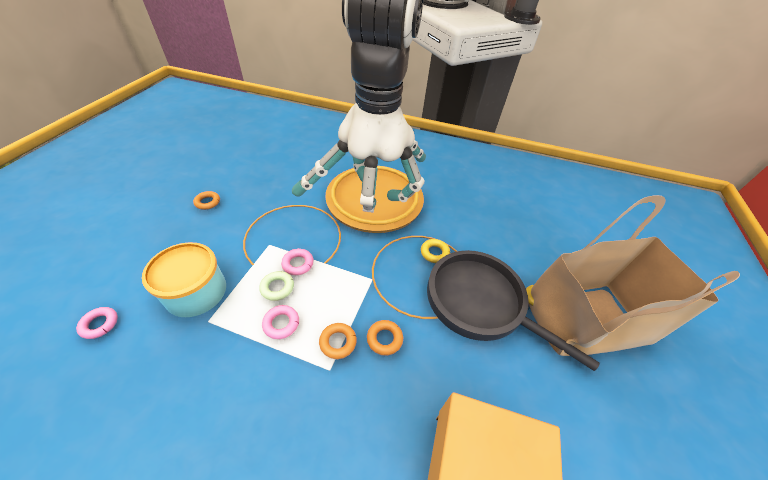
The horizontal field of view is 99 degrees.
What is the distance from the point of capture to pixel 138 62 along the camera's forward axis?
7.768ft

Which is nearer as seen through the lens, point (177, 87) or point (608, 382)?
point (608, 382)

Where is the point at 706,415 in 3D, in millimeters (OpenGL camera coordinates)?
(482, -262, -493)

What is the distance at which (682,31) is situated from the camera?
1429mm

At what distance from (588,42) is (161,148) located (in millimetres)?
1823

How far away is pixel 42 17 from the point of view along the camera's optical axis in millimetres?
1801

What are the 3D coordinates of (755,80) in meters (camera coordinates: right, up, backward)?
(1.661, 0.713, -1.474)

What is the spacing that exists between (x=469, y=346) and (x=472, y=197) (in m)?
0.38

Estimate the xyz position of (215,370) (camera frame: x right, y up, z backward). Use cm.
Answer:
(-25.1, -19.5, -49.2)

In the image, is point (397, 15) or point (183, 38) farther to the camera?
point (183, 38)

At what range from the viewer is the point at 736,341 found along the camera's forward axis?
1.896 feet

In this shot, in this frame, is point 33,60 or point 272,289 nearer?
point 272,289

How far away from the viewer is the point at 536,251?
0.69m

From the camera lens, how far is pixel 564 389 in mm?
505

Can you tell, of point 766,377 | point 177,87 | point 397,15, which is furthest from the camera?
point 177,87

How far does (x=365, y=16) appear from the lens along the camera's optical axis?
32.8 centimetres

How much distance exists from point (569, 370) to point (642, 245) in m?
0.24

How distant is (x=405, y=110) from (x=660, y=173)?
145.9cm

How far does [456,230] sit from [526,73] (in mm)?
1435

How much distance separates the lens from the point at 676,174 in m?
0.87

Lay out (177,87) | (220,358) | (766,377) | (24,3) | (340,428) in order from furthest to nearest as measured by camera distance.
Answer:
(24,3) → (177,87) → (766,377) → (220,358) → (340,428)

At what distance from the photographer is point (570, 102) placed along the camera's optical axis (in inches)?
69.00

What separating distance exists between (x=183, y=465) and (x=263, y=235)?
1.279ft
